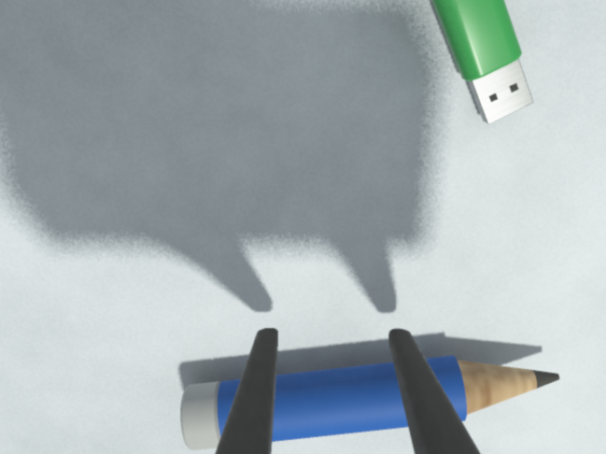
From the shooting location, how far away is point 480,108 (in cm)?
13.8

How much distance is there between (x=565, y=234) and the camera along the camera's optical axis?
155 mm

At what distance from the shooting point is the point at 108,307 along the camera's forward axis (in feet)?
0.54

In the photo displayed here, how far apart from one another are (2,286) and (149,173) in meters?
0.06

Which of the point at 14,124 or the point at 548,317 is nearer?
the point at 14,124

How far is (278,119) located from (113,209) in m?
0.05

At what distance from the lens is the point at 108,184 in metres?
0.15

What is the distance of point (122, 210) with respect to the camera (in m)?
0.15

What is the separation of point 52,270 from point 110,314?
2.1cm

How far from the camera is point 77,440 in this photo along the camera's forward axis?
0.18 metres

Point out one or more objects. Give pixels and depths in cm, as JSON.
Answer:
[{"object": "marker", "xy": [351, 399], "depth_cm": 15.5}, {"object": "plug", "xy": [483, 45], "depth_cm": 12.8}]

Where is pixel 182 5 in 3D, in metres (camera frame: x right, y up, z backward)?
(-0.029, 0.053, -0.134)

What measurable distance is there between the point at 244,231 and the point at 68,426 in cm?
9.1

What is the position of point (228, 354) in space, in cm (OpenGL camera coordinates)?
(-2.3, -3.9, -16.9)

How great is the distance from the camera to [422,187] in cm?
15.0

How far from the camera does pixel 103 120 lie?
14.4 cm

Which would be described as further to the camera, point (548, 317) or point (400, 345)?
point (548, 317)
